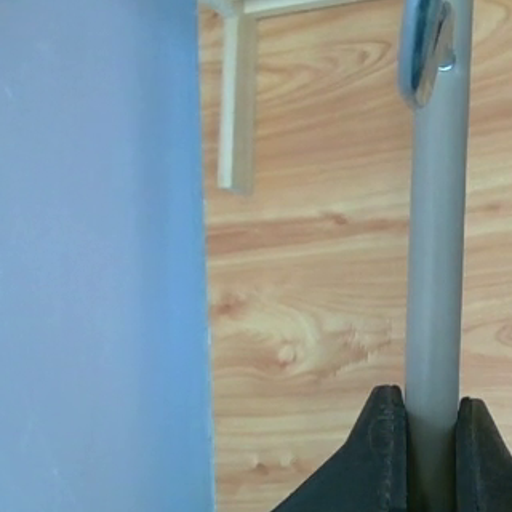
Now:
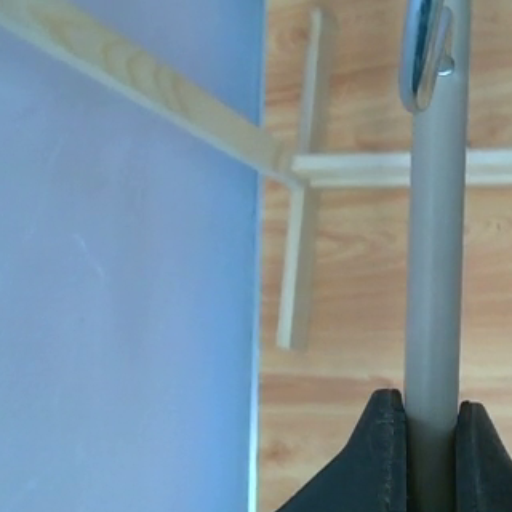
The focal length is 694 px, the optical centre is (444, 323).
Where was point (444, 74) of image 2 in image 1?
moved
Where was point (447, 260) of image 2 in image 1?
moved
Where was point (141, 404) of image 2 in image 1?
[69, 244]
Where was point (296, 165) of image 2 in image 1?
out of view
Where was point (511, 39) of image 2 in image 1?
out of view
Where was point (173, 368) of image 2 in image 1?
[106, 213]
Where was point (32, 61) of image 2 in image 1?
out of view
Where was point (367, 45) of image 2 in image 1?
out of view
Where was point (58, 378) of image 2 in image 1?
out of view
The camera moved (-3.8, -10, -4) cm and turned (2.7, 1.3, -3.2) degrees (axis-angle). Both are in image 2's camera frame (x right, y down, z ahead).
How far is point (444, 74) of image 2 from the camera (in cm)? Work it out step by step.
Match in image 1: it moved, so can't triangulate
Estimated depth ~ 12.0 cm
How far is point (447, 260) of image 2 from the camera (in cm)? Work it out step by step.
Match in image 1: it moved, so can't triangulate
Estimated depth ~ 12.3 cm
